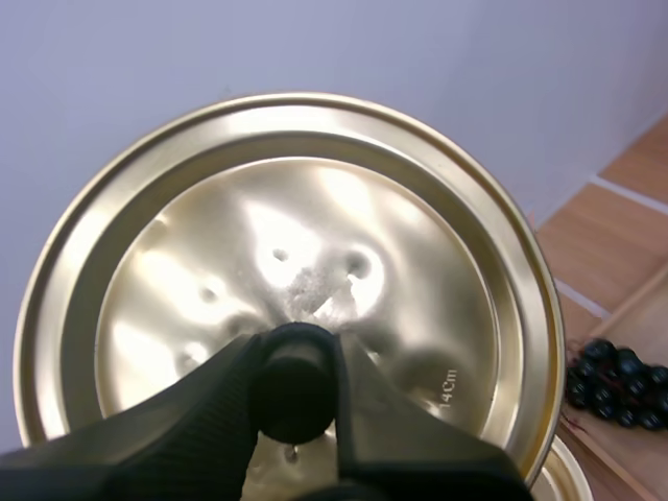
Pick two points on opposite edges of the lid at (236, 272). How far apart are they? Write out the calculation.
Real span ≈ 17.9 cm
Edges: (40, 258), (555, 297)
Span in the image = √((555 - 40)² + (297 - 258)²) = 516 px
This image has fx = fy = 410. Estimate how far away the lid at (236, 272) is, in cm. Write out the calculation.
Depth = focal length · real span / span in the image = 410 · 17.9 / 516 = 14.2 cm
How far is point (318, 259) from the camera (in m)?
0.15
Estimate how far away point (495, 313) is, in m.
0.15
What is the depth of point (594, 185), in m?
0.56
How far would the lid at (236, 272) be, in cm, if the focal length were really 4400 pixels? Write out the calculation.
Depth = focal length · real span / span in the image = 4400 · 17.9 / 516 = 152.6 cm
